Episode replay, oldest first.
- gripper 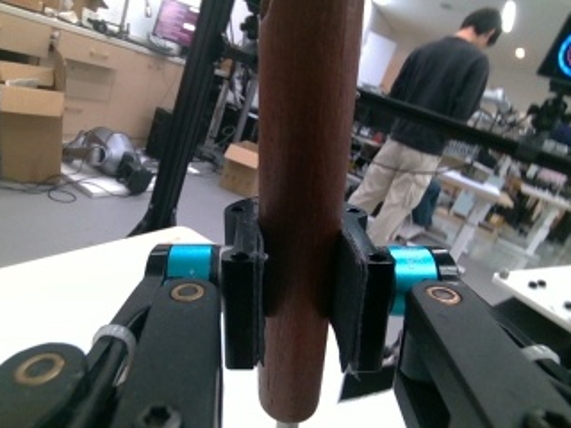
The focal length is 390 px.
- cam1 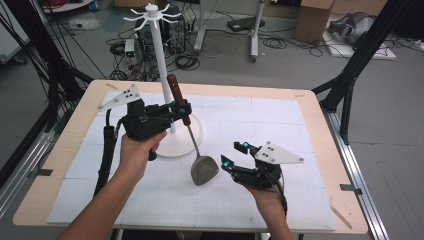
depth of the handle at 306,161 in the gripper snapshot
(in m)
0.08

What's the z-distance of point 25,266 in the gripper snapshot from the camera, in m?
0.47

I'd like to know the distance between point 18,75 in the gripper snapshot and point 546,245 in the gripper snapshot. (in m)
6.23

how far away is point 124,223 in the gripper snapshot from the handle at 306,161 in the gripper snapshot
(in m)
2.08

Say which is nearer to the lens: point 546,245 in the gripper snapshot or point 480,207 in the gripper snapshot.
point 480,207 in the gripper snapshot

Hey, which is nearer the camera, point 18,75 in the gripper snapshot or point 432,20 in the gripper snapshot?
point 18,75 in the gripper snapshot

